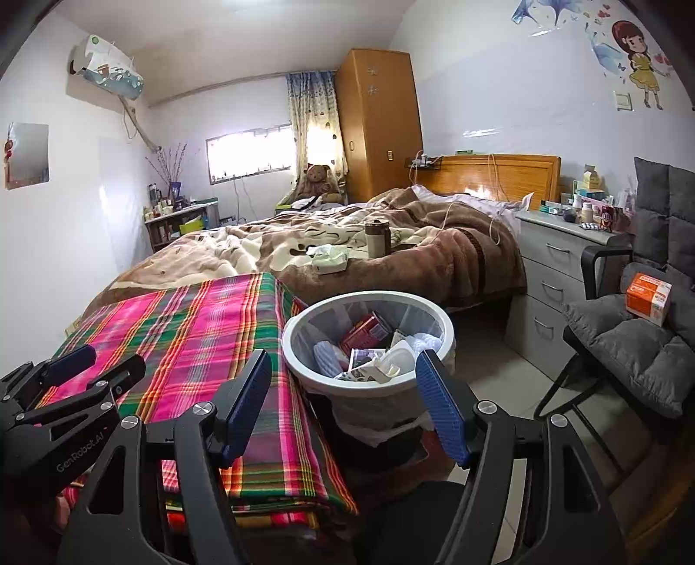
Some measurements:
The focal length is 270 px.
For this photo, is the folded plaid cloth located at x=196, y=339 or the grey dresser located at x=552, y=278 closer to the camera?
The folded plaid cloth
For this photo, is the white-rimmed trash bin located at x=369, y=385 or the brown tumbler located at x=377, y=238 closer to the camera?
The white-rimmed trash bin
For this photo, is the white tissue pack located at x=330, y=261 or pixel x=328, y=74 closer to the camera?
The white tissue pack located at x=330, y=261
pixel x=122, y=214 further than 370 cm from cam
No
